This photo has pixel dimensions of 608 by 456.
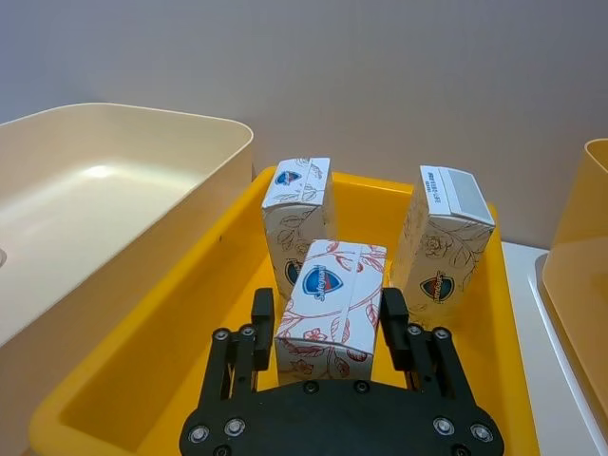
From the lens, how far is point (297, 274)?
22.7 cm

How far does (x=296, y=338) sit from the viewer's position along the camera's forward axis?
0.451ft

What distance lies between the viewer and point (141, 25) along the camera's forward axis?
36.1 centimetres

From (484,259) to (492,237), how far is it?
0.022 m

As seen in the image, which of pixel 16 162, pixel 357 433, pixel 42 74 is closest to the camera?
pixel 357 433

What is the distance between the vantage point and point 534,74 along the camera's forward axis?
277 millimetres

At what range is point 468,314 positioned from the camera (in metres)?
0.227

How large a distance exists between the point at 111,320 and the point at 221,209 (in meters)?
0.127

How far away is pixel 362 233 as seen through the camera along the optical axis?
316 millimetres

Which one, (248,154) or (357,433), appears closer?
(357,433)

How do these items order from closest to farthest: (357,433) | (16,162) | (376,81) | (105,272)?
1. (357,433)
2. (105,272)
3. (376,81)
4. (16,162)

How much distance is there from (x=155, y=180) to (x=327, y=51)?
24.3 centimetres

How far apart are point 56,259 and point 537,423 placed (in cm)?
37.4

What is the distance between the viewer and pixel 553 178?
31.3 centimetres

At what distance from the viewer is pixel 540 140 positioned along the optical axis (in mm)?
300

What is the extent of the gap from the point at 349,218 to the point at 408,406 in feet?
0.683

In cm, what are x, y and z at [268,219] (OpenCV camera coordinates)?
(-2.1, -0.5, 20.8)

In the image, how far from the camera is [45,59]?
1.392 feet

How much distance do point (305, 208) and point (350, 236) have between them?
12.9 cm

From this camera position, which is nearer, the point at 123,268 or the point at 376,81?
the point at 123,268

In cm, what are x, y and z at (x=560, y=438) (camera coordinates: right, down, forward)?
(14.1, 11.7, 20.6)

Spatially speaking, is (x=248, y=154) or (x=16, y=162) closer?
(x=248, y=154)

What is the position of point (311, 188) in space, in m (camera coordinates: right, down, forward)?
(0.003, -0.022, 0.211)
